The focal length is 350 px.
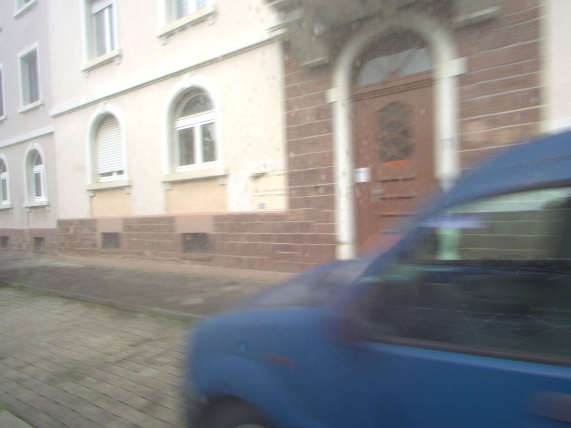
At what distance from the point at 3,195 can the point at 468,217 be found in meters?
16.6

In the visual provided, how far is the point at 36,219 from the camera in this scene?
11922 mm

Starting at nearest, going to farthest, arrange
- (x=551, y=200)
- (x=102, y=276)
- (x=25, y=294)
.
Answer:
1. (x=551, y=200)
2. (x=25, y=294)
3. (x=102, y=276)

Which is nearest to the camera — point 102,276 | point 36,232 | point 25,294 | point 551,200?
point 551,200

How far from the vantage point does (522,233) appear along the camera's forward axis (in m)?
1.12

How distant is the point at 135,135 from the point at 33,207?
6343 millimetres

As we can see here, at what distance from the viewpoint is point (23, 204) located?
1234cm

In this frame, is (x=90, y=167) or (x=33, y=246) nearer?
(x=90, y=167)

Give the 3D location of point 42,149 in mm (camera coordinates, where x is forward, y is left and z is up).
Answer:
(11369, 7696, 1969)

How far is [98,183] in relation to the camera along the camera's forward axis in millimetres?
9069

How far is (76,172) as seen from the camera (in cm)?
982

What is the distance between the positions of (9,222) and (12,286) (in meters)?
7.13

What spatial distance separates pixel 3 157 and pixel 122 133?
7.80m

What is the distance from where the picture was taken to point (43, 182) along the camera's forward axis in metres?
11.9

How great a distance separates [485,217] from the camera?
1183mm

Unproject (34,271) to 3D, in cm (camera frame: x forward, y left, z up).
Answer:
(892, 627, -139)

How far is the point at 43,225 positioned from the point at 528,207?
13.7 meters

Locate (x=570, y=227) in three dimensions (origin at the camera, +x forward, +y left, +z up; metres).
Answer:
(1.14, -0.95, -0.04)

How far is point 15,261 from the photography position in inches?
428

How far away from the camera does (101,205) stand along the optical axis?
9.27 meters

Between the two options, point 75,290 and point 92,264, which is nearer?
point 75,290

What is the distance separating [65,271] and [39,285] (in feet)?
5.24

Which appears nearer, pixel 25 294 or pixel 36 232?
pixel 25 294
